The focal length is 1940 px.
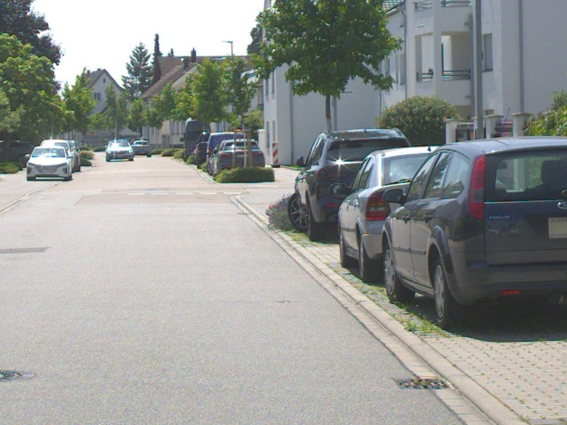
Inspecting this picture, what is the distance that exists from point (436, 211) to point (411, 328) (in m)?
1.02

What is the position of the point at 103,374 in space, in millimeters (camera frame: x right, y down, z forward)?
(-1229, 1102, 13256)

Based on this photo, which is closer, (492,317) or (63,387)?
(63,387)

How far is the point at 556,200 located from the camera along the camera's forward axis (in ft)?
54.4

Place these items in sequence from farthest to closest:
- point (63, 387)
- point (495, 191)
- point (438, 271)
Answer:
1. point (438, 271)
2. point (495, 191)
3. point (63, 387)

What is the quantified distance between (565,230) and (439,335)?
1.68 meters

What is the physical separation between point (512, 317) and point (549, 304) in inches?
29.4

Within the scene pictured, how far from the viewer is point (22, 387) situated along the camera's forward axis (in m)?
12.6

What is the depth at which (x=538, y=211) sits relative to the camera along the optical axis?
1475 centimetres

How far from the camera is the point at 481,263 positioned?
14791mm

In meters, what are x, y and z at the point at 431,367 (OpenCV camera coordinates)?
(1.06, 1.10, 13.95)

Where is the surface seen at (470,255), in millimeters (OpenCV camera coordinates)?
(1420, 325, 14795)

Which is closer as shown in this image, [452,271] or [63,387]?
[63,387]

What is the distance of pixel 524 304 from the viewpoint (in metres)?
14.5

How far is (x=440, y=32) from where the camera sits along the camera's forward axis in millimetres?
77156

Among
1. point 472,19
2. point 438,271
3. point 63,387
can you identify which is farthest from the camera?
point 472,19

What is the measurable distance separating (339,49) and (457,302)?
65.9ft

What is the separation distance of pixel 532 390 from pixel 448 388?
67 cm

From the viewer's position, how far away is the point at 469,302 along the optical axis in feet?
48.9

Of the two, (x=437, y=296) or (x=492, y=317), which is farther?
(x=437, y=296)

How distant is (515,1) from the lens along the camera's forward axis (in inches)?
2843

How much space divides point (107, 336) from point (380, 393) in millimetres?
4118

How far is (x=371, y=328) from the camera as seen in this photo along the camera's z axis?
55.7 feet
